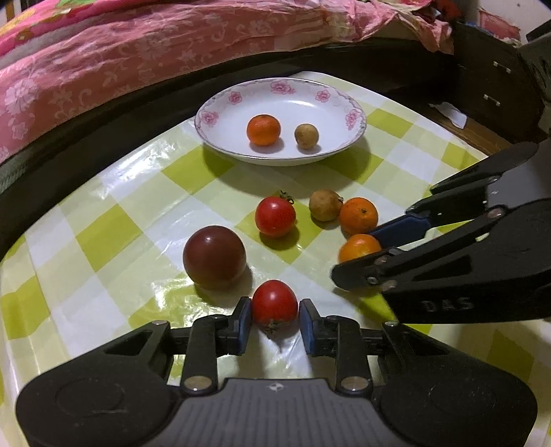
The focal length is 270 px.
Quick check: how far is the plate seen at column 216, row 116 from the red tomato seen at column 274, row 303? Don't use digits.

Two hundred forty-three millimetres

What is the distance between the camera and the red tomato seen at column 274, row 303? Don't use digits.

One hundred forty-one millimetres

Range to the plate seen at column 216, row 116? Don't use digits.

Two hundred ninety-six millimetres

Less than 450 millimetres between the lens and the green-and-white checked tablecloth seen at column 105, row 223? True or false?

True

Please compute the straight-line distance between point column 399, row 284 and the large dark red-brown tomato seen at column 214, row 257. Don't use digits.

One hundred seven millimetres

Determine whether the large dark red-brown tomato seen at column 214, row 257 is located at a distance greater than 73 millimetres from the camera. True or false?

True

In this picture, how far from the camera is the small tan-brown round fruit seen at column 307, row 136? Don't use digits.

Two hundred fifty-four millimetres

